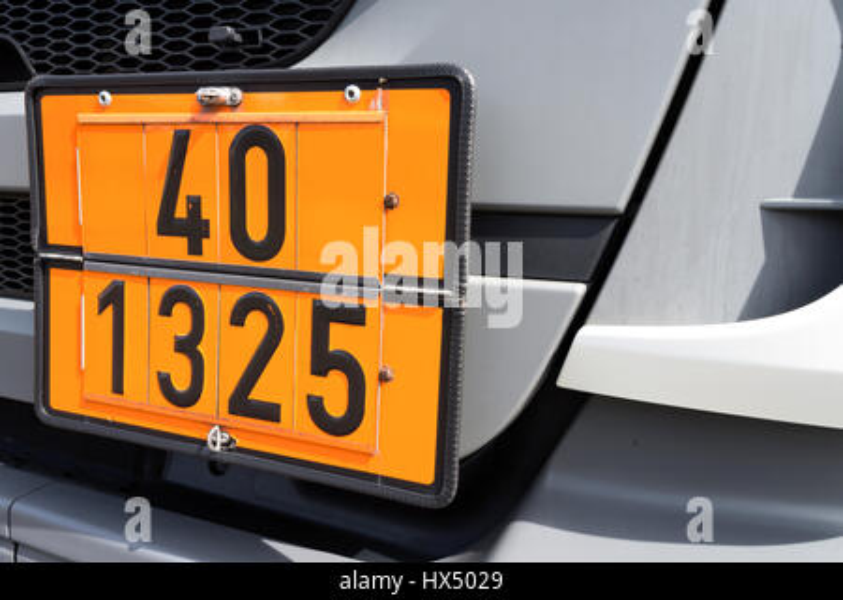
Looking through the camera, the horizontal divider bar near (274, 280) is about eighty-four centimetres away.
Looking through the camera, the orange hazard plate near (257, 269) is about eighty-four centimetres away.
Looking through the camera, the orange lower panel near (235, 351) is about eighty-six centimetres away.
Looking through the camera, the orange upper panel near (296, 184) is about eighty-two centimetres away.
Looking through the camera, the black plate frame near (454, 233) is about seventy-eight centimetres away.
Looking through the camera, pixel (364, 47) is about eighty-six centimetres away.
